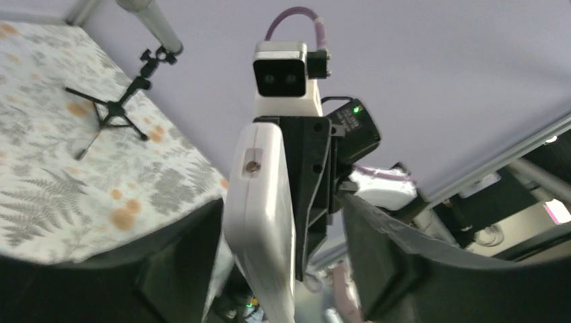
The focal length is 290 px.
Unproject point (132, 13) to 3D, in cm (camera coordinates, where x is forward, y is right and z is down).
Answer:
(36.9, -19.8, -19.5)

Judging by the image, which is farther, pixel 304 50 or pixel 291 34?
pixel 291 34

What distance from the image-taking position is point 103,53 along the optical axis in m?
0.791

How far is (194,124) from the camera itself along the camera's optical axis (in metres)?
0.872

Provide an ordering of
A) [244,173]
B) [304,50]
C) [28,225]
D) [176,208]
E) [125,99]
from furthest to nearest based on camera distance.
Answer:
[176,208] > [125,99] > [28,225] > [304,50] > [244,173]

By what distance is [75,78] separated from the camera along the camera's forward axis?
0.653 meters

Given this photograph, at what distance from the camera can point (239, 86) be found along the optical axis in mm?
814

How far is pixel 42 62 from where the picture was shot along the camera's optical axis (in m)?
0.608

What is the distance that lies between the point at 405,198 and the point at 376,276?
44.7cm

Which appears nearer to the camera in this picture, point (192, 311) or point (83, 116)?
point (192, 311)

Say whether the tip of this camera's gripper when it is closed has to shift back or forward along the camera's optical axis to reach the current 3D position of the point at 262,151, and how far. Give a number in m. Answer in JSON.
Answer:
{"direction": "back", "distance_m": 0.045}

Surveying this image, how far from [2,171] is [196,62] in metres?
0.508

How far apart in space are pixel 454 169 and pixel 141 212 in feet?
2.677

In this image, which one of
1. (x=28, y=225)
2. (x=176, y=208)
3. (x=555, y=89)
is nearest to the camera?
(x=28, y=225)

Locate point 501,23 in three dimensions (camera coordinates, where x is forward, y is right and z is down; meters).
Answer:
(0.685, 0.515, -0.337)

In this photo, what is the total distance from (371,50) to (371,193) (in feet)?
1.518

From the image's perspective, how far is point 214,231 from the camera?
13.1 centimetres

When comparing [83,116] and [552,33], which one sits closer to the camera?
[83,116]

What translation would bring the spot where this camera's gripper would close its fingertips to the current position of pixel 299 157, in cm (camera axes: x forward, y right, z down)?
(7.5, 1.2, -2.4)

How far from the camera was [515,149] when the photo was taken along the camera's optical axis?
2.505 ft

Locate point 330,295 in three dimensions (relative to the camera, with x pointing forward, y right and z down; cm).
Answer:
(95.0, 14.5, 43.3)

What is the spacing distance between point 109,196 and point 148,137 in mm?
207

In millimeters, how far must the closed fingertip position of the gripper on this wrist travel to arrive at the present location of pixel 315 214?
88

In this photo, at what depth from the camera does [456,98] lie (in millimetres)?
758

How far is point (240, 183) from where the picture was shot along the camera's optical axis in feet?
0.318

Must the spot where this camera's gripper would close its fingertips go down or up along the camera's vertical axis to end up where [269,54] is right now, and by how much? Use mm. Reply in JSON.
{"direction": "up", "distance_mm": 105}

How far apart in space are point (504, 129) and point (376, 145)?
66.4cm
